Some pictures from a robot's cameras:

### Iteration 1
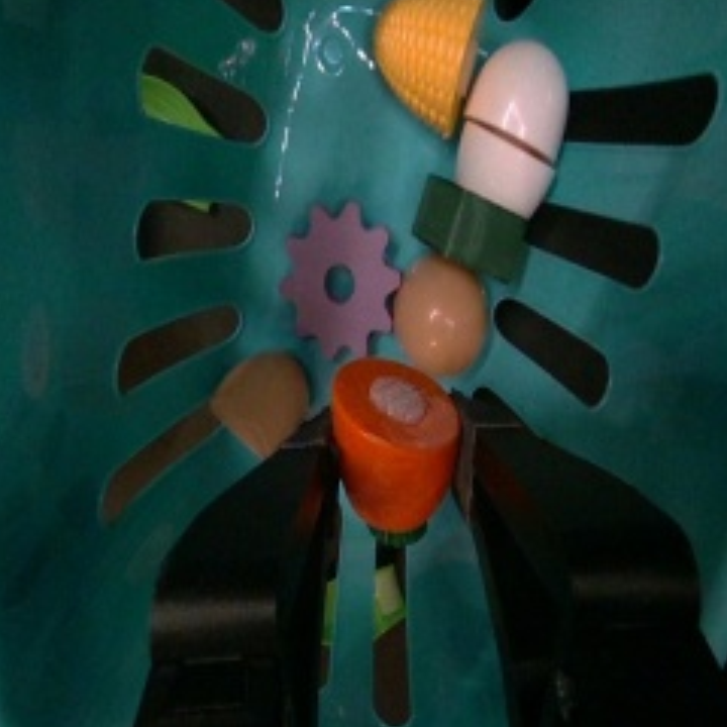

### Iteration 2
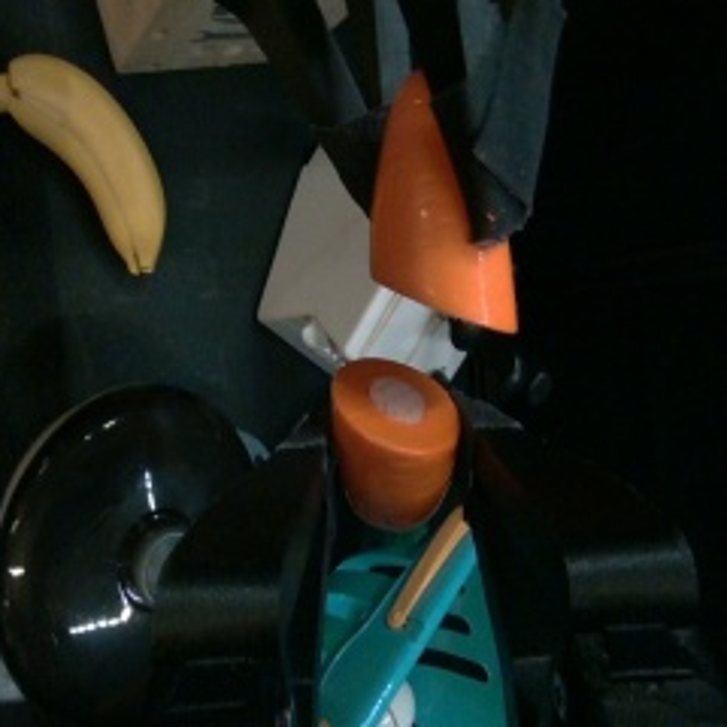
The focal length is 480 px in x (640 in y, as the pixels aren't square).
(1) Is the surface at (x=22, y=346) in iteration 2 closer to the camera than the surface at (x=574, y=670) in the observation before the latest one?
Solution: no
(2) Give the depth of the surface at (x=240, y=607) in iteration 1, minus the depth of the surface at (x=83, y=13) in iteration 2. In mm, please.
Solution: -191 mm
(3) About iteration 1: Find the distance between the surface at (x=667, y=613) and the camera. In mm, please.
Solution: 70 mm
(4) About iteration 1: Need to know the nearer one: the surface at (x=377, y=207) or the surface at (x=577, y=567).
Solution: the surface at (x=577, y=567)
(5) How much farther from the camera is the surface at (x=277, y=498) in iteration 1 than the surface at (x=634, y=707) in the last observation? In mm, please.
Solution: 28 mm
